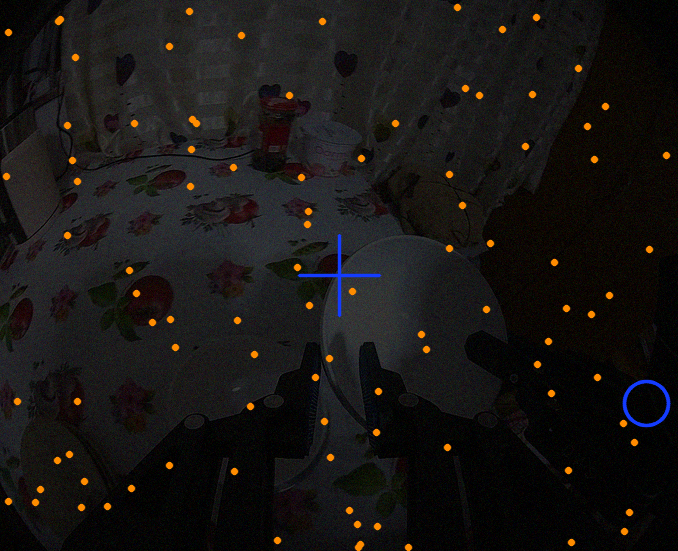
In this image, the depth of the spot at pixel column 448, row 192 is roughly 61.9 centimeters.
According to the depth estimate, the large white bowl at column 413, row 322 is 16.9 centimeters from the camera.
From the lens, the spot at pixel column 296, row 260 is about 32.7 centimeters away.
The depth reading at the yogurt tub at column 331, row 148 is 41.0 centimeters.
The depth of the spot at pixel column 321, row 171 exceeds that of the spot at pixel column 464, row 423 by 38.5 centimeters.
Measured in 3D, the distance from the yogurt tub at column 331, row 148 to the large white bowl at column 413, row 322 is 36.1 centimeters.
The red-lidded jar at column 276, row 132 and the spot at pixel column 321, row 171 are 11.8 centimeters apart.
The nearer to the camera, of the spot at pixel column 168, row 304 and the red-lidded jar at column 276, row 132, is the spot at pixel column 168, row 304.
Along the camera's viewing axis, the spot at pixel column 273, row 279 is 30.0 centimeters out.
